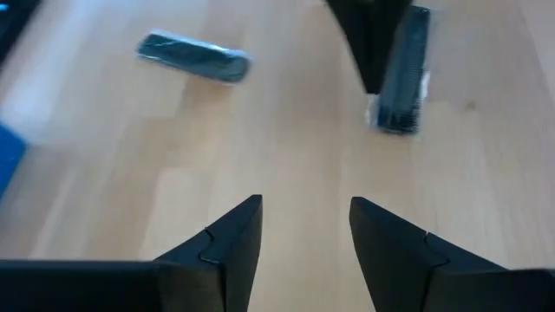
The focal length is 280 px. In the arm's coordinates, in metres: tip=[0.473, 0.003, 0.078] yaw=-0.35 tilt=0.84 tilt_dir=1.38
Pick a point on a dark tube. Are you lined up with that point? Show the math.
Dark tube: pixel (192, 57)
Going straight down, the gripper lands at: (318, 245)
Gap right in the image: about -0.106 m
Gap up in the image: about 0.173 m
Image right, in the arm's axes = (cos(yaw), sin(yaw)) = (cos(-0.35), sin(-0.35)) = (0.939, -0.343)
Image up, in the arm's axes = (-sin(yaw), cos(yaw)) = (0.343, 0.939)
Move = gap right * image right + gap up * image up = -0.106 * (0.939, -0.343) + 0.173 * (0.343, 0.939) = (-0.040, 0.199) m
Target = tip + move = (0.473, 0.003) + (-0.040, 0.199) = (0.433, 0.202) m
Distance to move = sqrt((-0.040)^2 + 0.199^2) = 0.203 m
Lined up (within 0.02 m)? 0.203 >= 0.02, so no
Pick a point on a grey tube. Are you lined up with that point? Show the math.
Grey tube: pixel (401, 70)
Going straight down, the gripper lands at: (318, 245)
Gap right in the image: about 0.075 m
Gap up in the image: about 0.127 m
Image right, in the arm's axes = (cos(yaw), sin(yaw)) = (cos(-0.35), sin(-0.35)) = (0.939, -0.343)
Image up, in the arm's axes = (-sin(yaw), cos(yaw)) = (0.343, 0.939)
Move = gap right * image right + gap up * image up = 0.075 * (0.939, -0.343) + 0.127 * (0.343, 0.939) = (0.114, 0.094) m
Target = tip + move = (0.473, 0.003) + (0.114, 0.094) = (0.587, 0.097) m
Distance to move = sqrt(0.114^2 + 0.094^2) = 0.148 m
Lined up (within 0.02 m)? 0.148 >= 0.02, so no
